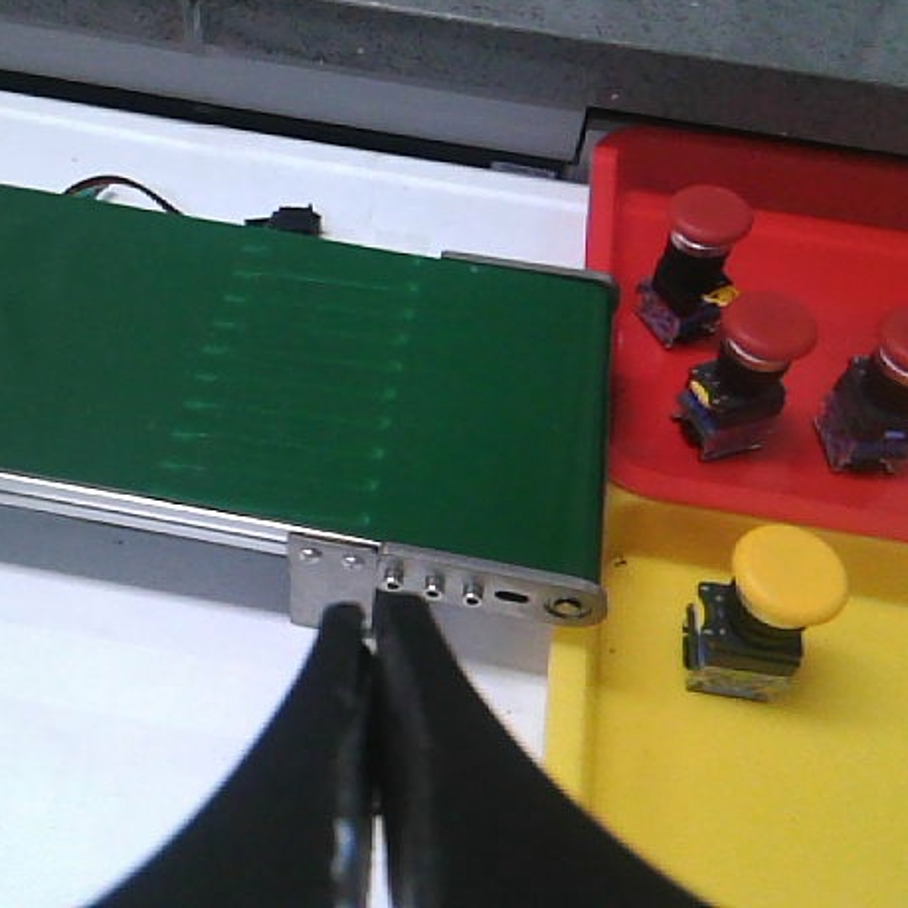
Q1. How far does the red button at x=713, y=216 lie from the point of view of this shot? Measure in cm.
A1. 44.4

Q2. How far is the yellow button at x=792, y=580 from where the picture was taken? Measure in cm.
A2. 33.0

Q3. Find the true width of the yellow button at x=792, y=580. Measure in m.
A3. 0.036

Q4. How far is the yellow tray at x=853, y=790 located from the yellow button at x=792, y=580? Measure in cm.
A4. 9.7

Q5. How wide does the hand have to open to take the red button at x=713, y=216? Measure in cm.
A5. 3.6

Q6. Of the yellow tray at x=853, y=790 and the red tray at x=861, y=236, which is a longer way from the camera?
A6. red tray

